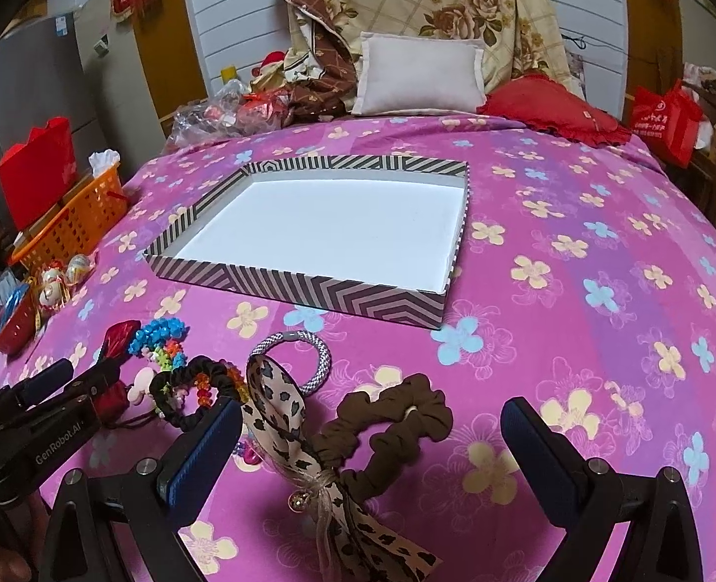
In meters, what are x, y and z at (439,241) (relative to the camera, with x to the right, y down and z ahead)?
(0.076, -0.047, 0.279)

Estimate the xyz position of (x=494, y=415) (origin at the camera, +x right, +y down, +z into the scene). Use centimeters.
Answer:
(8.1, 7.3, 15.9)

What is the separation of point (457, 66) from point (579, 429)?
1018 millimetres

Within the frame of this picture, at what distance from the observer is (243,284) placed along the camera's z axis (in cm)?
24.9

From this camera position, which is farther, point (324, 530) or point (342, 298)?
point (342, 298)

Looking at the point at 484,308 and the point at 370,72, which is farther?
the point at 370,72

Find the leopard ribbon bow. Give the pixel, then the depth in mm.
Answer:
(309,462), 136 mm

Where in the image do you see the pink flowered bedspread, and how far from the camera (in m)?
(588, 237), 0.263 m

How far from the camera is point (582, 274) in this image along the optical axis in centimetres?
22.7

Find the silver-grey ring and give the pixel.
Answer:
[297,357]

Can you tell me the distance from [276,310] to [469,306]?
0.505 feet

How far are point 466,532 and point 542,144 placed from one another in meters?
0.64

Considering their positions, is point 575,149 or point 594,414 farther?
point 575,149

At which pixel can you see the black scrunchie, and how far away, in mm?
(189, 387), 203 mm

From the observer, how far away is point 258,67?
95.3 cm

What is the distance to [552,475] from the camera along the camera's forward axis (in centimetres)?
6.1

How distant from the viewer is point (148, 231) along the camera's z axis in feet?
1.32

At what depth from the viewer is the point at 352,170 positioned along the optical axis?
1.265ft

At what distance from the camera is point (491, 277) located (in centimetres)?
24.0

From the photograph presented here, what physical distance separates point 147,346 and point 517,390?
0.971 ft

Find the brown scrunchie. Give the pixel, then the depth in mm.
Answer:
(395, 416), 153 mm

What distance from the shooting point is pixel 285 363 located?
0.681 feet

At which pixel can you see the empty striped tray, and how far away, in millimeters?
(314, 295), 226 millimeters
